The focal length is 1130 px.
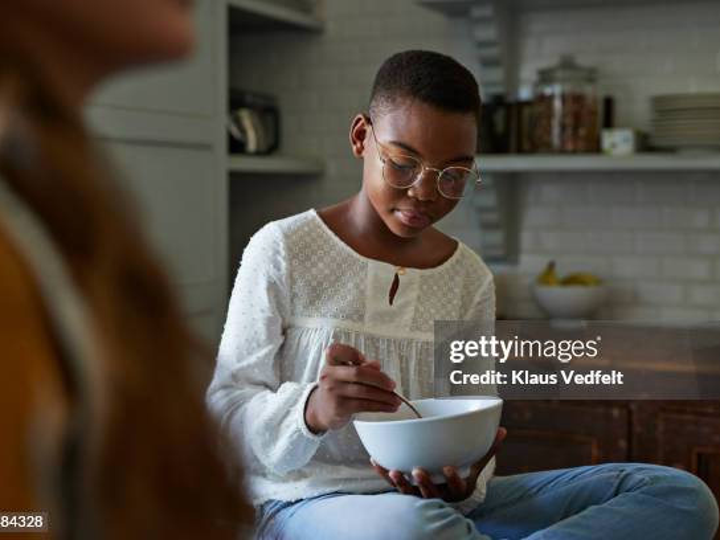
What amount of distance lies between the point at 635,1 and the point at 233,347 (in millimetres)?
2150

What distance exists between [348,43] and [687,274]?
1.45 metres

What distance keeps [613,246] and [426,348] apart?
1.81 meters

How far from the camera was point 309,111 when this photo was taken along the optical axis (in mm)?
4192

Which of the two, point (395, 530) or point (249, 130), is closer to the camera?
point (395, 530)

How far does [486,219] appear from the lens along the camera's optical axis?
3835 mm

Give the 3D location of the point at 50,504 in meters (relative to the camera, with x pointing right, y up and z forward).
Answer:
(-0.20, -0.15, 0.73)

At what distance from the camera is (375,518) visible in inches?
68.5

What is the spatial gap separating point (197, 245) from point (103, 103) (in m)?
0.62

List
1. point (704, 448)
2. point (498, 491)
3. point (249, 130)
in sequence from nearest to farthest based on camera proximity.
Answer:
1. point (498, 491)
2. point (704, 448)
3. point (249, 130)

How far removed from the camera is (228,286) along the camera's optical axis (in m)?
3.88

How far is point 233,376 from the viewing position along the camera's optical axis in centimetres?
200

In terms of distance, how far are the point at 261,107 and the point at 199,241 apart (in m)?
0.68

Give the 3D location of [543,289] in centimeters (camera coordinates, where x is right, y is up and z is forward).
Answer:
(59, -6, 366)

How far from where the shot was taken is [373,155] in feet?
6.82

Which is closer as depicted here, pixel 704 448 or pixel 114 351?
pixel 114 351

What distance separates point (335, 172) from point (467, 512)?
7.49 ft

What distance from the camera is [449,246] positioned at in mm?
2299

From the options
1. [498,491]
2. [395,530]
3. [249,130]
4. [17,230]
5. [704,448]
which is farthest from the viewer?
[249,130]

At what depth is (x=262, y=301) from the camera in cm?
201

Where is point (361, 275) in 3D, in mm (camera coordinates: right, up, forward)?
(4, -11, 2127)

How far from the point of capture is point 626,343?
329 centimetres
